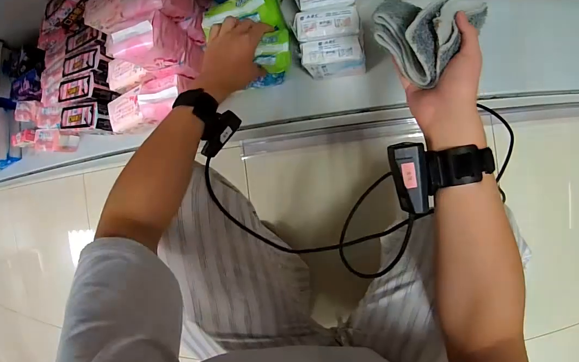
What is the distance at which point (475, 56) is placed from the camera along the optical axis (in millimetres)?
284

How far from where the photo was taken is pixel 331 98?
58.3 centimetres

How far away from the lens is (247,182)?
2.682ft

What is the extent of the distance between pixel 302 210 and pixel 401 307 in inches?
16.31

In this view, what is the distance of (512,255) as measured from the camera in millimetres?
264

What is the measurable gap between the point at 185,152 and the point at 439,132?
295mm

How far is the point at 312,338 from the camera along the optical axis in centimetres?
52.7

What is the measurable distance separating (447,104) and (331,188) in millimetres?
474

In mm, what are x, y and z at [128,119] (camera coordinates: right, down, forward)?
(-314, -117, 590)

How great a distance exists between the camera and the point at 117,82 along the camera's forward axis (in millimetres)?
618

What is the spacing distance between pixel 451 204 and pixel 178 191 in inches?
12.33

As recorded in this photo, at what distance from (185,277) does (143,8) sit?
1.350 ft

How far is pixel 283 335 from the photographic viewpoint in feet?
1.583

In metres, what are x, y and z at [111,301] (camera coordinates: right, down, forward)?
(-0.144, 0.096, 0.228)

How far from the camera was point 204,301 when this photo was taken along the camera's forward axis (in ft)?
1.382

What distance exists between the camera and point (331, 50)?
0.495m

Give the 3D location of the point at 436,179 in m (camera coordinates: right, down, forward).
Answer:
(0.140, -0.001, 0.299)

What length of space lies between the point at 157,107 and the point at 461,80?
491mm
